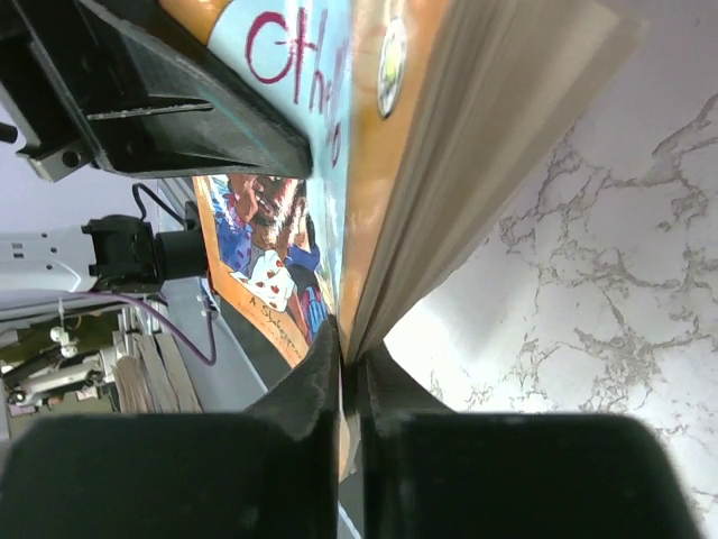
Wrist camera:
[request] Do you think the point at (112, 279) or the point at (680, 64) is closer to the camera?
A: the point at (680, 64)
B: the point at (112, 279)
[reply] A
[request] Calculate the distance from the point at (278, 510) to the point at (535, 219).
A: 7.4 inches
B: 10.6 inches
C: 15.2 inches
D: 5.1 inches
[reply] A
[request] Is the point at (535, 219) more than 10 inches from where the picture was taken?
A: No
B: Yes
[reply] A
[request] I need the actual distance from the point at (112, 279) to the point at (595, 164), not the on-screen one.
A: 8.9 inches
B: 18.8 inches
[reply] B
